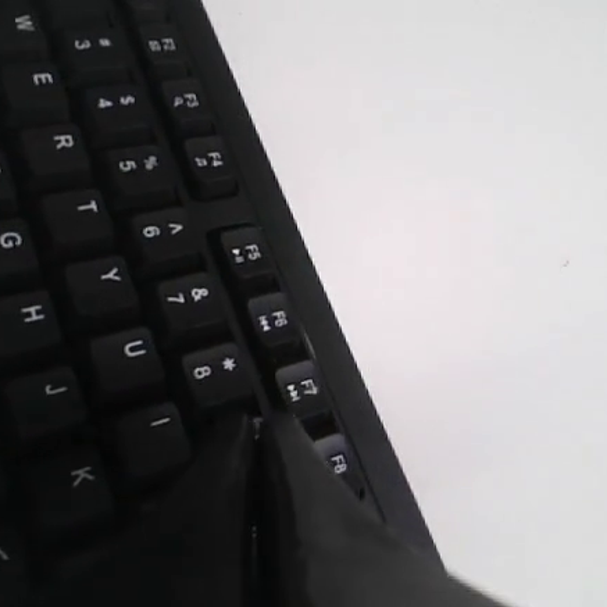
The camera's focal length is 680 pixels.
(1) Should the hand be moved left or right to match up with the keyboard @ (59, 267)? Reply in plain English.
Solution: The keyboard @ (59, 267) lies to the gripper's left.
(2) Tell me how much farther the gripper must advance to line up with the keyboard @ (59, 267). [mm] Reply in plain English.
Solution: Looking down the gripper's axis, the fingertips are behind the keyboard @ (59, 267) by 54 millimeters.
